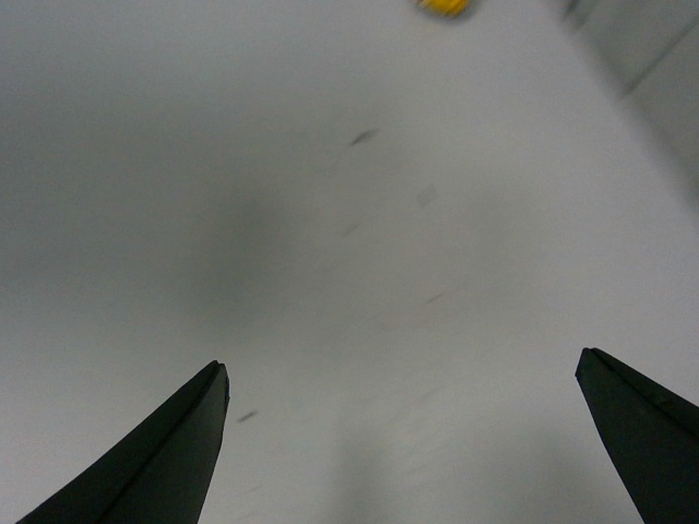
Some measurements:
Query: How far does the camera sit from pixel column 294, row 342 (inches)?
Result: 7.9 in
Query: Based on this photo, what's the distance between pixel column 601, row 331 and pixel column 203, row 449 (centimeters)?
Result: 22.2 cm
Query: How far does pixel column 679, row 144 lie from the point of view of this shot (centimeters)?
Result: 31.3 cm
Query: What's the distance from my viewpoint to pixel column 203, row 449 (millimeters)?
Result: 88 mm
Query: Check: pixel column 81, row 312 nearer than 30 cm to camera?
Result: Yes
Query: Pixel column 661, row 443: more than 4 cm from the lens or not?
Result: Yes
